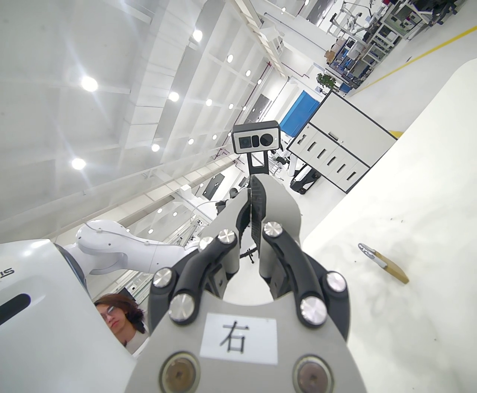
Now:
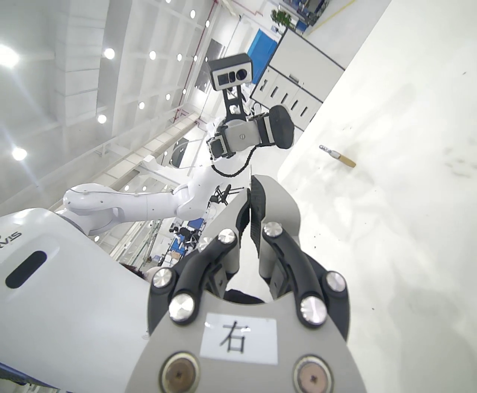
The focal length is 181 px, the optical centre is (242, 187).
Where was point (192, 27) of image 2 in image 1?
[245, 83]
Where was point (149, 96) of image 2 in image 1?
[198, 135]
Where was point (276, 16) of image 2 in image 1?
[321, 78]
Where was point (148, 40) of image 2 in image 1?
[208, 90]
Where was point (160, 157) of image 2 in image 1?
[195, 188]
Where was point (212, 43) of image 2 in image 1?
[261, 97]
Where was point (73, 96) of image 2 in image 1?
[136, 126]
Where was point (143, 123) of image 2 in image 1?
[188, 156]
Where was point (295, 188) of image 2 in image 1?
hidden
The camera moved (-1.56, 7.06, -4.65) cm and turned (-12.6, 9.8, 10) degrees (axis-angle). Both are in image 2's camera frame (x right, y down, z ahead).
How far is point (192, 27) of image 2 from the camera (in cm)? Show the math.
Match in image 1: (245, 83)
Lens distortion: too large to triangulate
Estimated depth ≈ 461.4 cm
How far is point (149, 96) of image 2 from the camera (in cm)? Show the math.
Match in image 1: (198, 135)
Lens distortion: too large to triangulate
Estimated depth ≈ 446.9 cm
